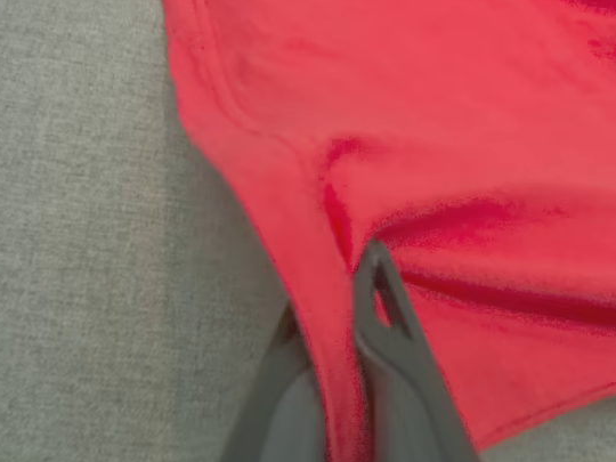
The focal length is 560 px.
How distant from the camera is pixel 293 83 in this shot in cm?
19.9

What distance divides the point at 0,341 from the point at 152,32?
0.13 metres

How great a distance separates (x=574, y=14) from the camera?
300 mm

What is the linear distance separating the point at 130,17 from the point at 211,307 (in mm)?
123

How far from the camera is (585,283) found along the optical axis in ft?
0.56

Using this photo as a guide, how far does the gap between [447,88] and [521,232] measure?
8.4 cm

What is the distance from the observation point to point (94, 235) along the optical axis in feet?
0.53

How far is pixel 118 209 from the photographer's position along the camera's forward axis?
16.7cm

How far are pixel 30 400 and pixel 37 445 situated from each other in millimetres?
11

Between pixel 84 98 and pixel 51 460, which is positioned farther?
pixel 84 98

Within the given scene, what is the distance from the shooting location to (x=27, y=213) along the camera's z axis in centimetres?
16.0

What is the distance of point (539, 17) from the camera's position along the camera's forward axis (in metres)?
0.29

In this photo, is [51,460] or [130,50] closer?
[51,460]

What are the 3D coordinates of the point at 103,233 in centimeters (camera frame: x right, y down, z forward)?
(-5.8, 0.0, 16.2)

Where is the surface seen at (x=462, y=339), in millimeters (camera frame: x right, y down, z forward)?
(45, 31, 159)

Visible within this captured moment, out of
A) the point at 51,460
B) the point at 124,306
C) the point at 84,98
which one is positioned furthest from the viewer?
the point at 84,98

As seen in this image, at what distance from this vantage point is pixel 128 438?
0.14 meters

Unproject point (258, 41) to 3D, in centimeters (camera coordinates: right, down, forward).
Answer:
(-1.8, -7.2, 21.0)

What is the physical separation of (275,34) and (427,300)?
0.12 metres

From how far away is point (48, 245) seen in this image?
15.7 cm

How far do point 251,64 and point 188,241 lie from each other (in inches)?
2.92

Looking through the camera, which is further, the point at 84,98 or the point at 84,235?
the point at 84,98

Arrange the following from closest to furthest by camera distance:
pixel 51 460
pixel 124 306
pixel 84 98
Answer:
pixel 51 460
pixel 124 306
pixel 84 98
